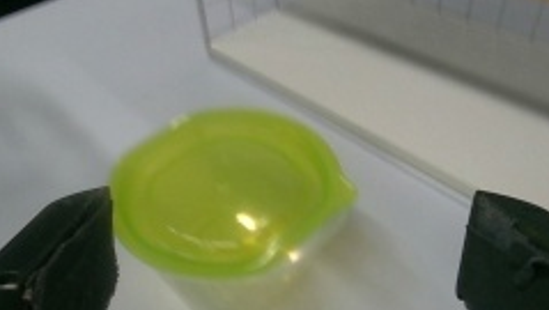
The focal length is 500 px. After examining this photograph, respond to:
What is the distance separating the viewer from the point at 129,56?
1.441ft

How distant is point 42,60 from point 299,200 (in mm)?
336

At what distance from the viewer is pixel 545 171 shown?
0.285 metres

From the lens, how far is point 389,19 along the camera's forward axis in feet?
1.391

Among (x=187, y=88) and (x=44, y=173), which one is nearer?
(x=44, y=173)

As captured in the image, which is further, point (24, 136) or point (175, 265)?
point (24, 136)

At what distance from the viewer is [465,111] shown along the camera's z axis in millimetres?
329

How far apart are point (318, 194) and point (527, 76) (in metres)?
0.212

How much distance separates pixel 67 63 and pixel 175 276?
31.9 centimetres

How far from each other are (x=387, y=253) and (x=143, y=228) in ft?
0.426

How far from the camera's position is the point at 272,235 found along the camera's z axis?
20.2cm

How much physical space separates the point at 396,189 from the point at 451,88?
9.2cm

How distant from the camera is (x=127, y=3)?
0.521 metres

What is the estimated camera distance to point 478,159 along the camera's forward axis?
0.295 m

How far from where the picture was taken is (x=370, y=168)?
31.5 cm

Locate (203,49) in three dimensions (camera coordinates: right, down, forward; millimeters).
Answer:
(-62, -90, 438)

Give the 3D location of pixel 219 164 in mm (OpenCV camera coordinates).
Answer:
(-28, 5, 248)

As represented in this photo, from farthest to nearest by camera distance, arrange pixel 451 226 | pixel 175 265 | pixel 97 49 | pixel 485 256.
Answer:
pixel 97 49, pixel 451 226, pixel 175 265, pixel 485 256

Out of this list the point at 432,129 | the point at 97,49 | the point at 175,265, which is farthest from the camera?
the point at 97,49

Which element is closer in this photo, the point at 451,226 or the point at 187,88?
the point at 451,226

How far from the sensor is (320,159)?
23.1 cm

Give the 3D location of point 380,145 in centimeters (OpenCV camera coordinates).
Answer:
(6.5, -0.5, 31.9)

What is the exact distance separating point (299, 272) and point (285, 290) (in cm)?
1.3
